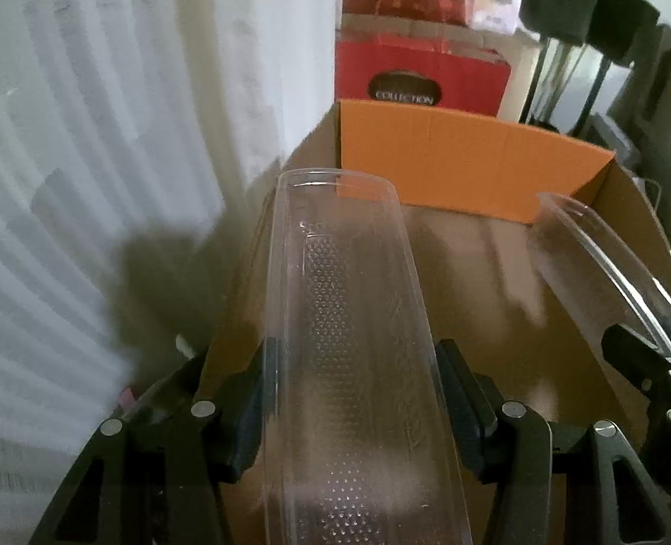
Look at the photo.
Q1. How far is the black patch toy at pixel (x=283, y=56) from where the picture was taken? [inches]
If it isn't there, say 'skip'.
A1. skip

